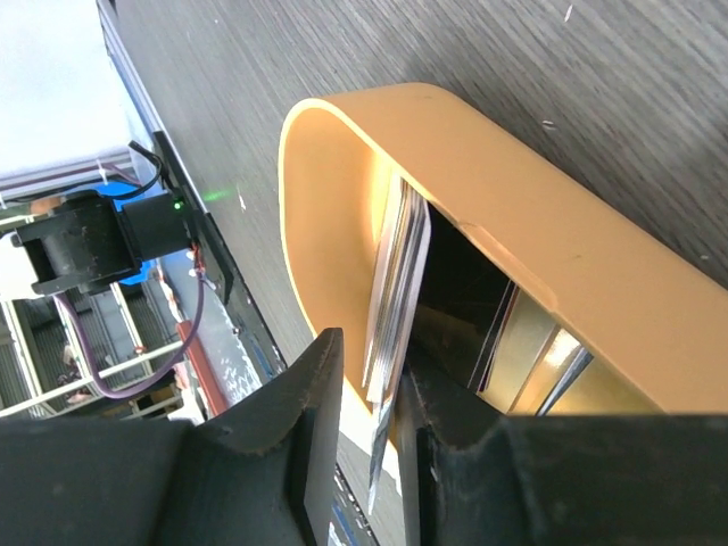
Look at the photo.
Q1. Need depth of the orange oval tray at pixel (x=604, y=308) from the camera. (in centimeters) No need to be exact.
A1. 8 centimeters.

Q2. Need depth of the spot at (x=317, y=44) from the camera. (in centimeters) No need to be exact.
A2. 20 centimeters.

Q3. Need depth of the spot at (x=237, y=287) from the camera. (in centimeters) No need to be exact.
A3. 49 centimeters.

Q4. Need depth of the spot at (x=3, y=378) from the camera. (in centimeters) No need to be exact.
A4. 356 centimeters.

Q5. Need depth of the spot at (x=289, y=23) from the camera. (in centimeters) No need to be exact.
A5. 22 centimeters.

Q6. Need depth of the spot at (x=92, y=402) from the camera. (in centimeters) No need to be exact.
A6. 379 centimeters.

